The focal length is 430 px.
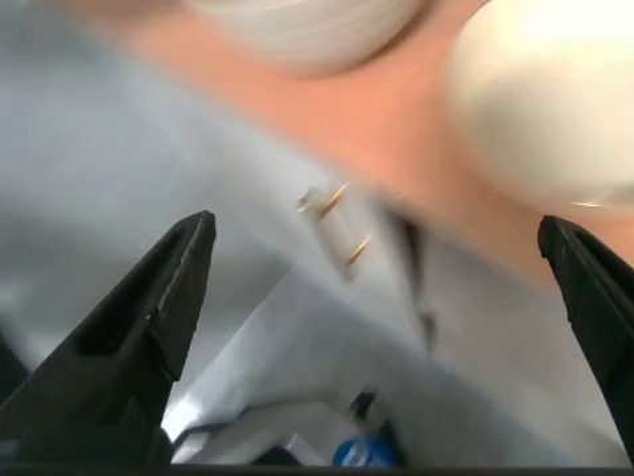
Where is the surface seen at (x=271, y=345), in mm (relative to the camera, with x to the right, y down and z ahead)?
(-103, 249, 1018)

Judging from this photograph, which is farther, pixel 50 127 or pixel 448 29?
pixel 50 127

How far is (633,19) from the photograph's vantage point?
7.36 inches

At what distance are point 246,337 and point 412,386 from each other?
406mm

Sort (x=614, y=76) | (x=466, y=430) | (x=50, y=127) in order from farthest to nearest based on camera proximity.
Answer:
1. (x=466, y=430)
2. (x=50, y=127)
3. (x=614, y=76)

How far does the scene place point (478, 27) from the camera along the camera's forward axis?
0.207 m

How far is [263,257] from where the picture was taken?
100.0cm

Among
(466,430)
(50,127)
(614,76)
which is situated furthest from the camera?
(466,430)

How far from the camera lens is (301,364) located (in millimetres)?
974

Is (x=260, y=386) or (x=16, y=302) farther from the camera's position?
(x=260, y=386)

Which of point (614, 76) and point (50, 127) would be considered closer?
point (614, 76)

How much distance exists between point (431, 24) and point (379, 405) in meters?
0.795

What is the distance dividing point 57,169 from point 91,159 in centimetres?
4.1

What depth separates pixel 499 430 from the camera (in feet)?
2.596

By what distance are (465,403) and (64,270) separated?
2.414 ft

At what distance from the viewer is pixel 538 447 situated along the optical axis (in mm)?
763

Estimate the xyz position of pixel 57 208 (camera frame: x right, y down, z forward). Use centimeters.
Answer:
(-33.9, -3.9, 59.6)

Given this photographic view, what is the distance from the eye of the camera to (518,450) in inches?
30.23

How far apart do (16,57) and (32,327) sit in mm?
401

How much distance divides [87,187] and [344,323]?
23.04 inches

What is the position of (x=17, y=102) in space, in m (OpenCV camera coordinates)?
(-0.320, -0.146, 0.491)

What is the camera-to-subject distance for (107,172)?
613 mm

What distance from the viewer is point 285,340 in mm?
1009
